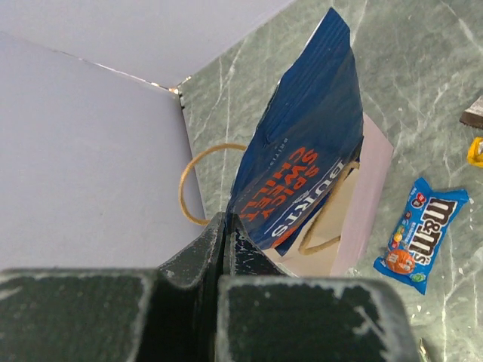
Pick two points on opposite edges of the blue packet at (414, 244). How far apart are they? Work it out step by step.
Actual size ~ 11.8 cm
Edges: (398, 280), (439, 192)
Apparent size = sqrt((439 - 398)**2 + (280 - 192)**2) = 97 px
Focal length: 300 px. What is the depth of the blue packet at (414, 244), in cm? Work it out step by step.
Distance = focal length * actual size / apparent size = 300 * 11.8 / 97 = 36.5 cm
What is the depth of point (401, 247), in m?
0.356
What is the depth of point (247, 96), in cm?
53.6
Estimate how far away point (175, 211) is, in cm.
56.0
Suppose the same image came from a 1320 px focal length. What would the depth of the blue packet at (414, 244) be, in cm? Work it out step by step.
Distance = focal length * actual size / apparent size = 1320 * 11.8 / 97 = 160.6 cm
